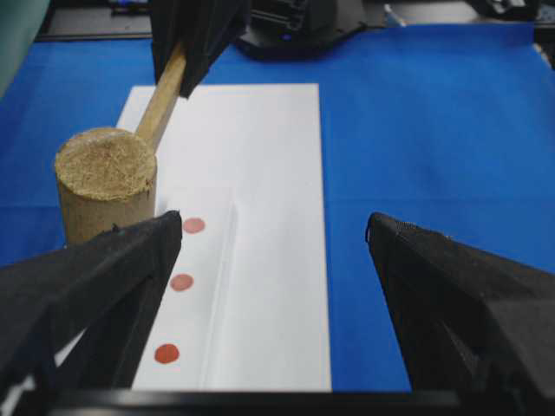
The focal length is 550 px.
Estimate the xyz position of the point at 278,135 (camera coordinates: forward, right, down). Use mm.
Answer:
(571, 11, -72)

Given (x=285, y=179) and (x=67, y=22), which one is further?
(x=67, y=22)

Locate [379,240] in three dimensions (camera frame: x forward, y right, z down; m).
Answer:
(0.152, 0.031, 0.010)

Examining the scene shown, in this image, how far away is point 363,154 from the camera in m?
0.549

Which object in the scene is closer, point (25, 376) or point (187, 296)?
point (25, 376)

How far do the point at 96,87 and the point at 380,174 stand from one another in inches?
14.15

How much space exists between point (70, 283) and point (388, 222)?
8.4 cm

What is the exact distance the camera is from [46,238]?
47.7 centimetres

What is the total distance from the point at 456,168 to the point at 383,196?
0.277ft

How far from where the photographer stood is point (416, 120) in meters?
0.590

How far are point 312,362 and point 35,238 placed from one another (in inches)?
10.46

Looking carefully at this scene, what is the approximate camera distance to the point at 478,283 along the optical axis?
3.95 inches

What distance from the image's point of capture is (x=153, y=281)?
0.145 metres

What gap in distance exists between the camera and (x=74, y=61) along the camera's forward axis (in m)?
0.715

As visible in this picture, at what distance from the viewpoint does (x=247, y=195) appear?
50.4cm

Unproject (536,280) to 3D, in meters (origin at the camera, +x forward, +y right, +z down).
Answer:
(0.101, 0.050, 0.014)

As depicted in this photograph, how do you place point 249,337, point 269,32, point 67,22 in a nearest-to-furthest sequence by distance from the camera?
point 249,337 → point 269,32 → point 67,22

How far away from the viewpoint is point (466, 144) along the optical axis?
0.556m

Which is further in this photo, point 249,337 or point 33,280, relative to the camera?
point 249,337

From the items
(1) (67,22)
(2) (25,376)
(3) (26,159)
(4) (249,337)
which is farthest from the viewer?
(1) (67,22)

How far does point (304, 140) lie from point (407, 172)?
0.107 meters

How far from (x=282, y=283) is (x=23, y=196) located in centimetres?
26.9

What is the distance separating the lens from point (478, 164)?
533mm
